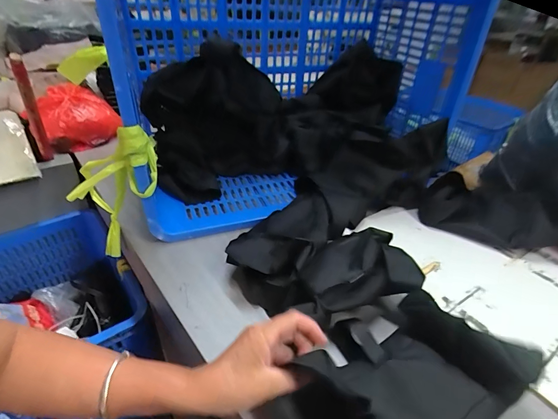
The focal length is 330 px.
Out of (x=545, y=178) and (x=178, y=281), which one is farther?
(x=545, y=178)

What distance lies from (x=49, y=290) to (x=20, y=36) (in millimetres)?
1185

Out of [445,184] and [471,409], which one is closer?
[471,409]

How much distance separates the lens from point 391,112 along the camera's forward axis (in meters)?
0.771

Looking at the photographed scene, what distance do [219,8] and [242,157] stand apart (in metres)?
0.320

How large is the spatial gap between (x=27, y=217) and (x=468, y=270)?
98.5cm

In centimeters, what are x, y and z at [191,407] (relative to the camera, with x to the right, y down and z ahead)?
(-8.4, 18.8, 31.1)

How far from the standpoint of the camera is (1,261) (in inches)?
30.09

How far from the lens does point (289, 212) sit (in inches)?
22.09

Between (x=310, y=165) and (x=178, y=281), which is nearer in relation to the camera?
(x=178, y=281)

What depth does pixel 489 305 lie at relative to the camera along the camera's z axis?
0.482 metres

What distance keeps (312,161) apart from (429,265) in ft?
1.000

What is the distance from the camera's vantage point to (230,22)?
2.334ft

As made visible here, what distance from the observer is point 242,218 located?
1.985ft

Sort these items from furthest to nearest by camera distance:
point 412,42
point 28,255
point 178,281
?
1. point 28,255
2. point 412,42
3. point 178,281

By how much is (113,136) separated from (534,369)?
0.942 meters

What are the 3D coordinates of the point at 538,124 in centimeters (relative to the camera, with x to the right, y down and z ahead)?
(44.3, -14.5, 55.6)

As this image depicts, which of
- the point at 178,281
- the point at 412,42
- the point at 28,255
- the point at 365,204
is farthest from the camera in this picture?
the point at 28,255

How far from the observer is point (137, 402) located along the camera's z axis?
12.41 inches

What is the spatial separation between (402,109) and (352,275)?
47.9 cm

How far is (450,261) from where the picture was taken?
0.551 meters

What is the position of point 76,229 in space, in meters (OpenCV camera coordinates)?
(-0.513, 0.049, 0.826)

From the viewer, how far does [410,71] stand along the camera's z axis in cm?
71.8
